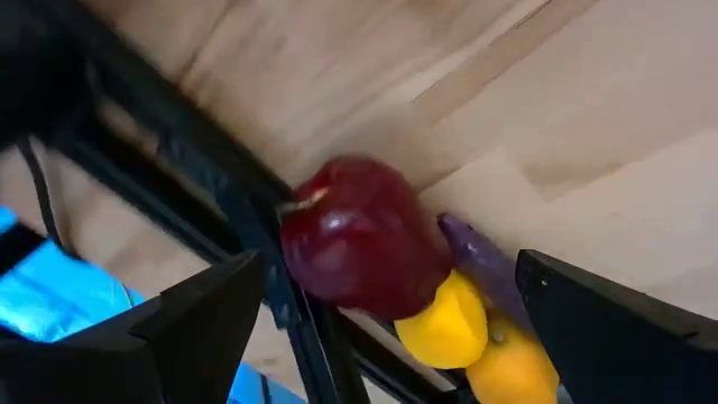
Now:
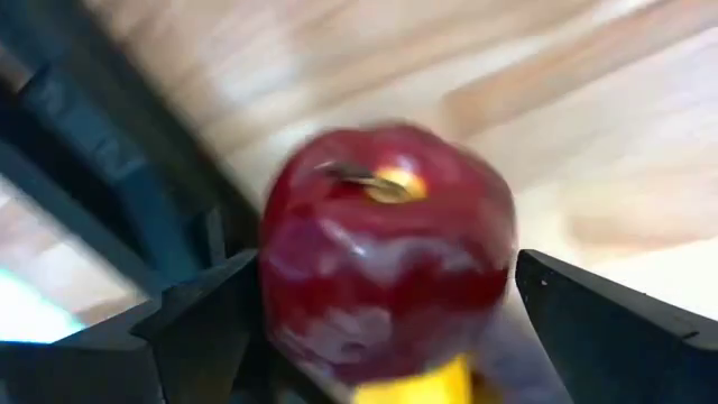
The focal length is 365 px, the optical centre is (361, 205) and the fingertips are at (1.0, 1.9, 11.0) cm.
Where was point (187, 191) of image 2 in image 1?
[258, 196]
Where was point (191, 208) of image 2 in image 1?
[262, 206]
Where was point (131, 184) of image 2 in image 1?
[224, 198]
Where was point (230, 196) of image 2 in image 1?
[284, 196]
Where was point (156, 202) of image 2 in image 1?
[242, 209]
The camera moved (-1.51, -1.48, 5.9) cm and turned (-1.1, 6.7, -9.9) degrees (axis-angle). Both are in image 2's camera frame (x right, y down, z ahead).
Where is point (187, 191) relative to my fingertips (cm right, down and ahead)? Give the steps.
In image 1: (258, 196)
Lens distortion: small
With the camera's turn undone = (258, 196) rotated by (1.1, -6.7, 9.9) degrees = (214, 166)
Parallax in x = 214 - 187 = 27 px
Pixels from centre = 214 - 361 = -147 px
Depth = (focal length * move right - pixels from centre * move ahead) / parallax = (365 * (-1.51) - (-147) * 5.9) / 27 = (-551.15 - (-867.3)) / 27 = 316.15 / 27 = 11.7 cm
Right of the camera = (x - centre x) * depth / focal length = (187 - 361) * 11.7 / 365 = -5.6 cm
Down from the camera = (y - centre y) * depth / focal length = (191 - 205) * 11.7 / 365 = -0.4 cm
Offset = (right, down, depth) - fingertips = (-5.6, -0.4, 11.7) - (1.0, 1.9, 11.0) = (-6.6, -2.3, 0.7) cm
Would the fingertips close on that exact spot? no
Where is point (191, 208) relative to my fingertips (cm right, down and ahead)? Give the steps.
In image 1: (262, 206)
Lens distortion: small
With the camera's turn undone = (262, 206) rotated by (1.1, -6.7, 9.9) degrees = (217, 177)
Parallax in y = 177 - 208 = -31 px
Pixels from centre = 177 - 205 = -28 px
Depth = (focal length * move down - pixels from centre * move ahead) / parallax = (365 * (-1.48) - (-28) * 5.9) / (-31) = (-540.2 - (-165.2)) / (-31) = -375 / (-31) = 12.1 cm
Right of the camera = (x - centre x) * depth / focal length = (191 - 361) * 12.1 / 365 = -5.6 cm
Down from the camera = (y - centre y) * depth / focal length = (208 - 205) * 12.1 / 365 = 0.1 cm
Offset = (right, down, depth) - fingertips = (-5.6, 0.1, 12.1) - (1.0, 1.9, 11.0) = (-6.6, -1.8, 1.1) cm
Would the fingertips close on that exact spot? no
